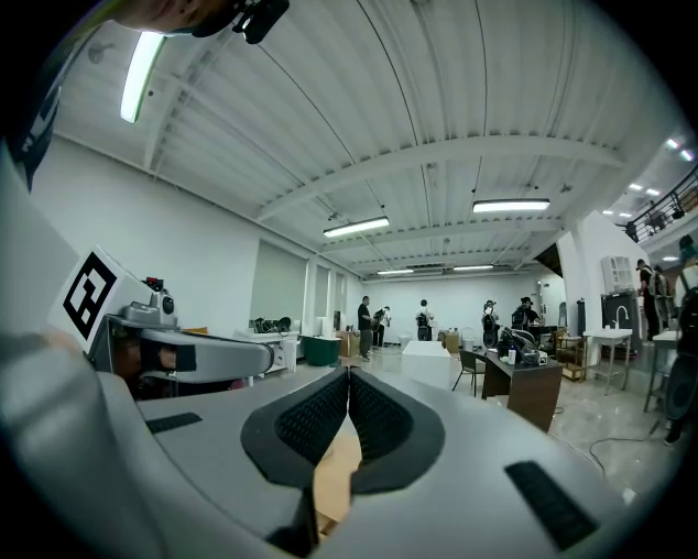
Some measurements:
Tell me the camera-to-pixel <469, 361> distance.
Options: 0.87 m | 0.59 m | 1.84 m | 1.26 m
1.84 m
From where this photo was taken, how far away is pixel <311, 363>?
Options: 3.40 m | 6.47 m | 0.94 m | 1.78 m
3.40 m
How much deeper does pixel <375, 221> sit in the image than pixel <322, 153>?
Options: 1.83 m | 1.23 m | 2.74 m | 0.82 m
0.82 m
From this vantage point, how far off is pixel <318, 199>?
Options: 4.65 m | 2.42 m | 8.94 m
2.42 m
